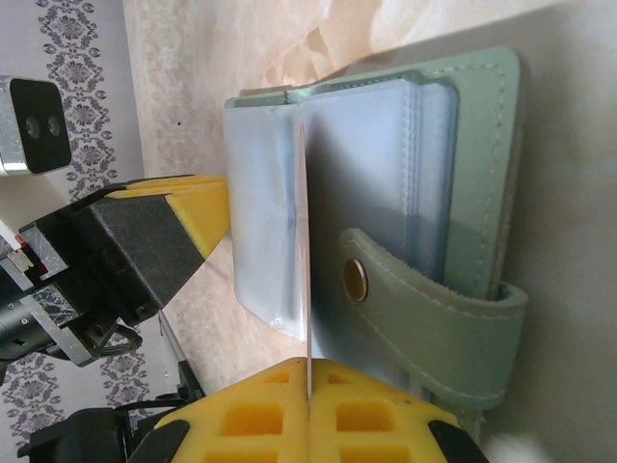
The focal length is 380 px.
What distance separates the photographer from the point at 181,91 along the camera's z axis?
0.981 ft

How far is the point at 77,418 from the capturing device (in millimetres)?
351

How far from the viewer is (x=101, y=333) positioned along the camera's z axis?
0.597ft

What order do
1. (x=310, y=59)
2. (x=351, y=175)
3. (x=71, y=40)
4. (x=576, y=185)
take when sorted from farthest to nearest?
(x=71, y=40), (x=310, y=59), (x=351, y=175), (x=576, y=185)

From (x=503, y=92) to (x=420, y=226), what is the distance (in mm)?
30

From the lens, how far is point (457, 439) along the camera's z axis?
5.8 centimetres

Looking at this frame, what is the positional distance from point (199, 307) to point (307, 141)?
28.4 centimetres

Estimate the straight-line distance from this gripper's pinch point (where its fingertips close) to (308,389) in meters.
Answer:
0.021

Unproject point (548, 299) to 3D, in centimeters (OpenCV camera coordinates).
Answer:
(4.6, 1.2, 7.3)

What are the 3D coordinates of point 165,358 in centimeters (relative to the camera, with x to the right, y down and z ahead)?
(-26.0, 22.2, 68.4)

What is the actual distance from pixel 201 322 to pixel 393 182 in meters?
0.318

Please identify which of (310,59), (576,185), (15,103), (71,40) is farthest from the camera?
(71,40)

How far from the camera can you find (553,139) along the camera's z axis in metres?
0.068

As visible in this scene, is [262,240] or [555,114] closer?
[555,114]

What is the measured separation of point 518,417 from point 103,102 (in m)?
0.651

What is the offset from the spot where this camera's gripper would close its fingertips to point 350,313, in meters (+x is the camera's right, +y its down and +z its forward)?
(0.011, -0.015, 0.009)

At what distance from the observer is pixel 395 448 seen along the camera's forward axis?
58 mm

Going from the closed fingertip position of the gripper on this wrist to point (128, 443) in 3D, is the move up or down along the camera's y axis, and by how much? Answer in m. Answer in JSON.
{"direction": "down", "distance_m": 0.159}

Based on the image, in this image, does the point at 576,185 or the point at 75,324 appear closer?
the point at 576,185

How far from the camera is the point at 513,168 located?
0.221 feet

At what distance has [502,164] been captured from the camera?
0.067 m

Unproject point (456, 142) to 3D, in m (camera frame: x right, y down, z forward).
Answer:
(0.029, -0.018, 0.073)

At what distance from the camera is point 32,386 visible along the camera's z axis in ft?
1.910

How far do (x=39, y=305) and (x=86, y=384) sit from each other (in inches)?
22.46

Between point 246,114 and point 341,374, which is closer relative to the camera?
point 341,374

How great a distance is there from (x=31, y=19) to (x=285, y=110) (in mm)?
596

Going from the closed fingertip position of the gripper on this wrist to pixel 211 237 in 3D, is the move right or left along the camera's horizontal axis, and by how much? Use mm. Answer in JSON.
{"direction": "left", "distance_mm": 48}
